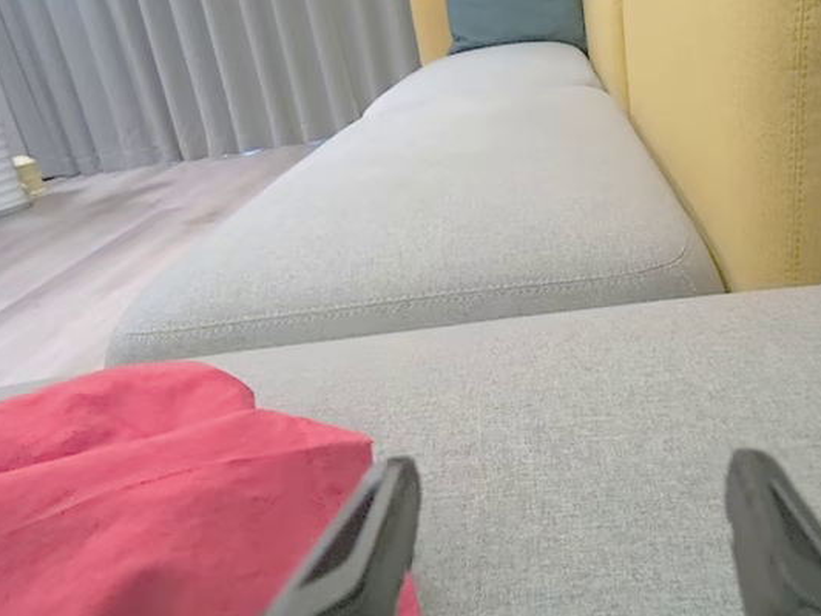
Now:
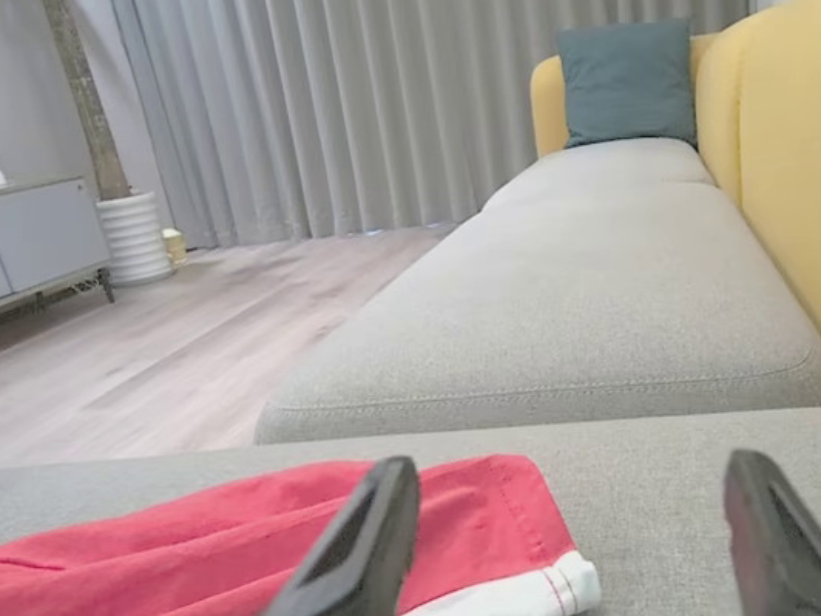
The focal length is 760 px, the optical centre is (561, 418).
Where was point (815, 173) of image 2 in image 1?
[689, 64]
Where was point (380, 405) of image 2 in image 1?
[238, 323]
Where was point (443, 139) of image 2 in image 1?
[320, 48]
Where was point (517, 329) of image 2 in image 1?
[385, 236]
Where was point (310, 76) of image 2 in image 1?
out of view
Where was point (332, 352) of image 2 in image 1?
[185, 271]
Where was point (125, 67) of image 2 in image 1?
out of view
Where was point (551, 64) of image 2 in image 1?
out of view
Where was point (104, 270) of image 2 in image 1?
out of view
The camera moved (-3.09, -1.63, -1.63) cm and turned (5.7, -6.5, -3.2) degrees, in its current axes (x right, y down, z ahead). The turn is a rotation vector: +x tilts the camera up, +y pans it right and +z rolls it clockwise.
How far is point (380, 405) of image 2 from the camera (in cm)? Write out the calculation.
In image 1: (238, 323)
Lens distortion: small
With the camera's turn undone = (238, 323) rotated by (-5.7, 6.5, 3.2) degrees = (341, 387)
Parallax in x = 341 - 380 = -39 px
Pixels from centre = 341 - 561 = -220 px
Depth = (focal length × move right - pixels from centre × move ahead) / parallax = (760 × (-3.09) - (-220) × (-1.63)) / (-39) = (-2348.4 - 358.6) / (-39) = -2707 / (-39) = 69.4 cm
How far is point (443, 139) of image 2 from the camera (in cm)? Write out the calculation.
In image 1: (320, 48)
Lens distortion: small
With the camera's turn undone = (320, 48) rotated by (-5.7, 6.5, 3.2) degrees = (437, 136)
Parallax in x = 437 - 443 = -6 px, too small to triangulate
Estimated depth ≈ 373.3 cm
